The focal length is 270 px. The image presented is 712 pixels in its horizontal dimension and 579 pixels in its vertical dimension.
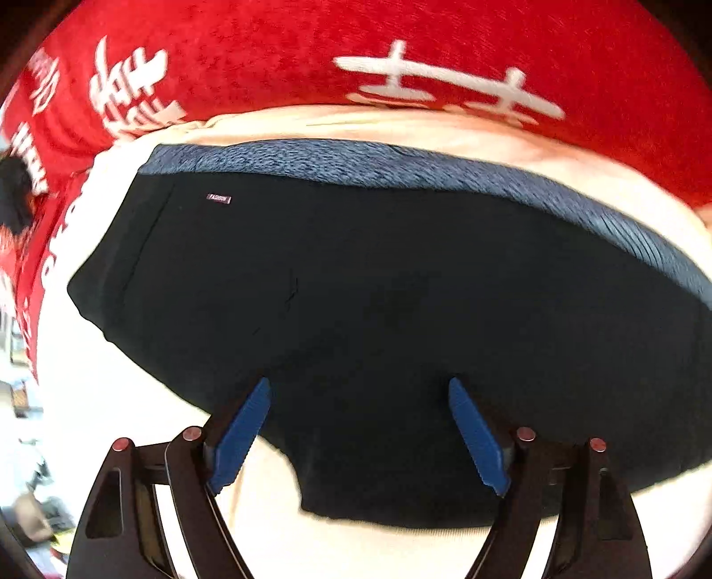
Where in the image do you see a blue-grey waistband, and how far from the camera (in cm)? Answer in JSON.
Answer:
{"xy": [400, 165], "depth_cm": 16.3}

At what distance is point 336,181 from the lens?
0.168 meters

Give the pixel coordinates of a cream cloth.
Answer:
(111, 401)

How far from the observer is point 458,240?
0.148 meters

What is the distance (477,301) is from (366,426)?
0.288 ft

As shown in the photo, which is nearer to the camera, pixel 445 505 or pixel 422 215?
pixel 445 505

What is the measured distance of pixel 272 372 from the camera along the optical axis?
148 millimetres

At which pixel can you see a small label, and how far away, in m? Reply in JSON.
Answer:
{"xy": [218, 199], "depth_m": 0.182}

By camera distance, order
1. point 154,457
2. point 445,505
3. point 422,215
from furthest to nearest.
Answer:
point 422,215 → point 445,505 → point 154,457

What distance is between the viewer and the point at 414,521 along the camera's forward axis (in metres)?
0.116

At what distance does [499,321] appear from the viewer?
0.444 ft

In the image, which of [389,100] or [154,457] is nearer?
[154,457]

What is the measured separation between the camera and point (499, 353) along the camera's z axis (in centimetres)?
13.2

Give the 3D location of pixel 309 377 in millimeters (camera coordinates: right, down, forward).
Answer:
(-26, 39, 144)

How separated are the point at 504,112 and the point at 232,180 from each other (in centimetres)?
20.7

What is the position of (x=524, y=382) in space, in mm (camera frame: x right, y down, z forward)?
(90, 42, 126)

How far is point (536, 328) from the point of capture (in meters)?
0.131

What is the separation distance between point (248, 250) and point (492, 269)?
0.490ft

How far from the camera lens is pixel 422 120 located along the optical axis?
0.171 meters

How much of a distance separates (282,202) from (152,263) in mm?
123
